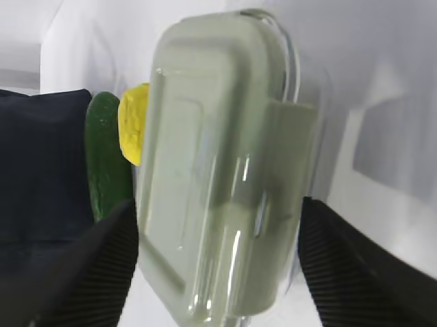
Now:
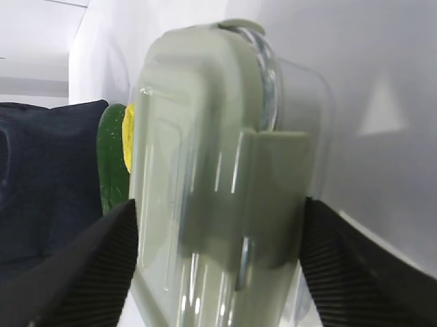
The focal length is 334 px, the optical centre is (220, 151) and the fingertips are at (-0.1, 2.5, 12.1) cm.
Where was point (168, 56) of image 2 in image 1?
[188, 39]
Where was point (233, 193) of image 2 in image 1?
[256, 153]
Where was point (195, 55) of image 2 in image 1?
[221, 38]
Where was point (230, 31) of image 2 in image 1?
[252, 18]
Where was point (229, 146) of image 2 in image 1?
[254, 115]
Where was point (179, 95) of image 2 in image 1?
[204, 73]
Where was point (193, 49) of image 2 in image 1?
[218, 33]
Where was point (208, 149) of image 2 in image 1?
[232, 119]
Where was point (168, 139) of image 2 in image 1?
[187, 114]
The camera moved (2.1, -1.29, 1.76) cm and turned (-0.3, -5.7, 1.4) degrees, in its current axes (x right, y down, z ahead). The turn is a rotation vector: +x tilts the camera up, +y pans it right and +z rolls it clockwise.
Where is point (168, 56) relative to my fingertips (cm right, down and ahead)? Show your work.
Match in image 1: (188, 39)
Lens distortion: small
With the camera's turn undone = (188, 39) rotated by (0.3, 5.7, -1.4) degrees = (219, 38)
Disparity in x = 219 - 168 = 51 px
Pixels from centre = 219 - 220 = -1 px
Depth = (focal length × move right - pixels from centre × move ahead) / disparity = (334 × 2.1 - (-1) × 1.76) / 51 = (701.4 - (-1.76)) / 51 = 703.16 / 51 = 13.8 cm
Right of the camera = (x - centre x) × depth / focal length = (168 - 220) × 13.8 / 334 = -2.1 cm
Down from the camera = (y - centre y) × depth / focal length = (56 - 151) × 13.8 / 334 = -3.9 cm
Offset = (right, down, depth) - fingertips = (-2.1, -3.9, 13.8) - (-0.1, 2.5, 12.1) = (-2.0, -6.4, 1.7) cm
If I closed now, would that point be between the fingertips? no
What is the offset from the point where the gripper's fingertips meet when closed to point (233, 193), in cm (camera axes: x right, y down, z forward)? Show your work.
Match in image 1: (256, 153)
Lens distortion: small
With the camera's turn undone = (256, 153) rotated by (0.3, 5.7, -1.4) degrees = (290, 150)
Disparity in x = 290 - 233 = 57 px
Pixels from centre = 290 - 220 = 70 px
Depth = (focal length × move right - pixels from centre × move ahead) / disparity = (334 × 2.1 - 70 × 1.76) / 57 = (701.4 - 123.2) / 57 = 578.2 / 57 = 10.1 cm
Right of the camera = (x - centre x) × depth / focal length = (233 - 220) × 10.1 / 334 = 0.4 cm
Down from the camera = (y - centre y) × depth / focal length = (193 - 151) × 10.1 / 334 = 1.3 cm
Offset = (right, down, depth) - fingertips = (0.4, 1.3, 10.1) - (-0.1, 2.5, 12.1) = (0.5, -1.2, -2.0) cm
If I closed now, would that point be between the fingertips? no
